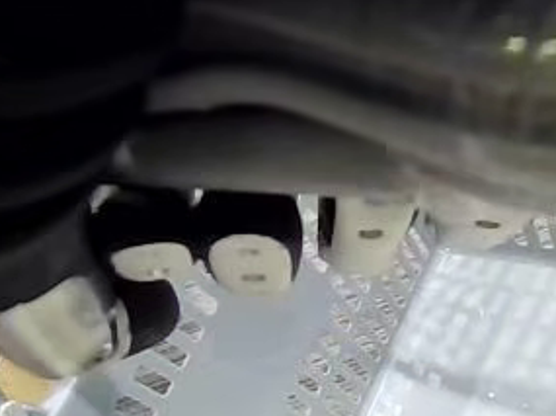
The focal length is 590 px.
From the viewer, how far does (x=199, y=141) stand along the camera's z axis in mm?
76

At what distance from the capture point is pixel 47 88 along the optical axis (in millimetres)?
58

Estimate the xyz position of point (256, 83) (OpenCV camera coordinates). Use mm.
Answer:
(-2, -14, 69)

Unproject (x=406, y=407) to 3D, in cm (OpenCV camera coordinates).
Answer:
(7.1, 11.0, 31.8)

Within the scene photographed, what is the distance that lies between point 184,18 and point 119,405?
16.5cm

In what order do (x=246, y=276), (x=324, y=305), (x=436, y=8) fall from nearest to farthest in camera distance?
(x=436, y=8), (x=246, y=276), (x=324, y=305)

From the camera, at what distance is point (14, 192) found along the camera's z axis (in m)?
0.063

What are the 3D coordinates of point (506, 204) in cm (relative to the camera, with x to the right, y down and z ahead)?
(2.6, 0.0, 7.0)

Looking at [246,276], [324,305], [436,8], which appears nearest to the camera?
[436,8]

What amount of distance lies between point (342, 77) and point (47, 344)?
0.203 ft

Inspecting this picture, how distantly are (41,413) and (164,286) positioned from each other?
0.095 m

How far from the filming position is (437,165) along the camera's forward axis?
6.9 cm

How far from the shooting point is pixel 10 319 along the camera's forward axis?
3.25 inches

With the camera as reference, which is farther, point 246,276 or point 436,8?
point 246,276

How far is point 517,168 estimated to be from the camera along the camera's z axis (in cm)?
6.4

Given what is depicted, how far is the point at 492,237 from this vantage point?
0.086m

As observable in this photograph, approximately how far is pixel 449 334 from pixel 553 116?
0.967 ft

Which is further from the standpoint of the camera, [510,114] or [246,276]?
[246,276]

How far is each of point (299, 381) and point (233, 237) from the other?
0.658 feet

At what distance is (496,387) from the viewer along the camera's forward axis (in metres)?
0.306

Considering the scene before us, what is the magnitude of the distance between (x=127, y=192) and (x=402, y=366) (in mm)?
272

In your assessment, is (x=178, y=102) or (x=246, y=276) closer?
(x=178, y=102)

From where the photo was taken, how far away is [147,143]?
78mm
